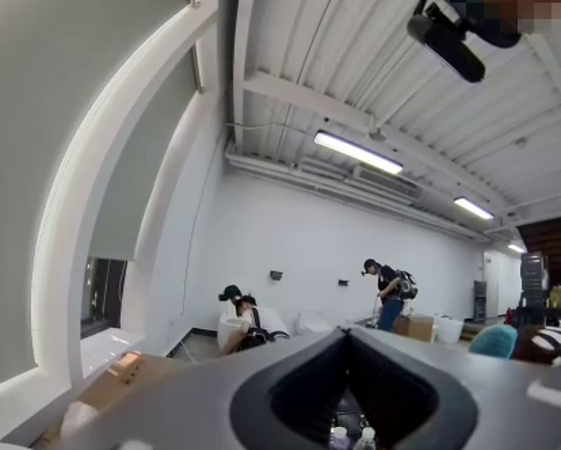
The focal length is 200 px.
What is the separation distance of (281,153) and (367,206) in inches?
69.10

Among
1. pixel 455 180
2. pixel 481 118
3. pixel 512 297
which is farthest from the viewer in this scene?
pixel 512 297

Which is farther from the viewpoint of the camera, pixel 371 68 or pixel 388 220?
pixel 388 220

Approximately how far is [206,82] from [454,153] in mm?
2914

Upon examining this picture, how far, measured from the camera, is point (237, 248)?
304.9 cm

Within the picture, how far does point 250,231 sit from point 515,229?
5.708 meters

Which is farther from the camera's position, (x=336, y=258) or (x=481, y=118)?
(x=336, y=258)

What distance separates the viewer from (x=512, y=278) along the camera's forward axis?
9.690 feet

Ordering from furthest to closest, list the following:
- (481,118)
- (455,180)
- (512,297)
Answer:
(512,297)
(455,180)
(481,118)

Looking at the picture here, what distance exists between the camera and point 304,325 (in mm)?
2442

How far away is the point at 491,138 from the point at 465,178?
0.738 m

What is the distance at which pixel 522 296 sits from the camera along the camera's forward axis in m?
1.966

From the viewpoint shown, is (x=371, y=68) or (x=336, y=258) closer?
(x=371, y=68)

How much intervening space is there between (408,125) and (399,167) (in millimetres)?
516

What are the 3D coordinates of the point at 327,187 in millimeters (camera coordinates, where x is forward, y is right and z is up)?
(3099, 710, 591)

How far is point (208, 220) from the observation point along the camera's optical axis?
113.19 inches

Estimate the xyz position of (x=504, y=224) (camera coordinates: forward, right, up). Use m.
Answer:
(2.586, 4.585, 0.067)

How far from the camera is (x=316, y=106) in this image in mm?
1843

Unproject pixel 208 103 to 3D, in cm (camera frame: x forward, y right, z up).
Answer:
(180.1, -72.1, 110.9)

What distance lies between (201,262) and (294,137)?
2.124m

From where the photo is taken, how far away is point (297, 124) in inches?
95.63

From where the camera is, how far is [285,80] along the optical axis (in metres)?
1.840

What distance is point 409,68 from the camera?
126.1cm
